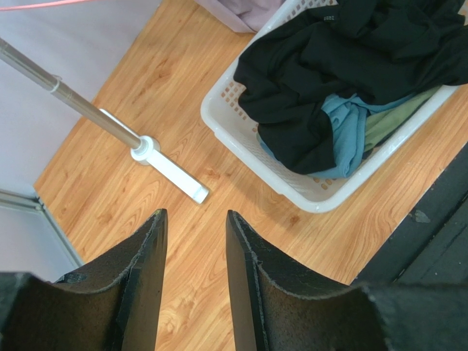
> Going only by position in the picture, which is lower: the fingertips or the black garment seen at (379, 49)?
In the picture, the fingertips appear lower than the black garment seen at (379, 49).
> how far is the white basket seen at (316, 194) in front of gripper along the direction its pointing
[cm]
Still 17.2 cm.
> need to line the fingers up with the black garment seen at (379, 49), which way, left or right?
Easy: right.
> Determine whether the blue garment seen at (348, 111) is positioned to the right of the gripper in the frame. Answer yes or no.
yes
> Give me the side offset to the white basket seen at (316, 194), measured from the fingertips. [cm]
For the white basket seen at (316, 194): 15.5 cm right.
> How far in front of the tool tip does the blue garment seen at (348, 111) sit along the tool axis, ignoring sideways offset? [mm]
245 mm ahead.
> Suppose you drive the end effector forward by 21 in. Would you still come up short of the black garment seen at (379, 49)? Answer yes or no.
no
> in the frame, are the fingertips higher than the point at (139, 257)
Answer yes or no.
Yes.
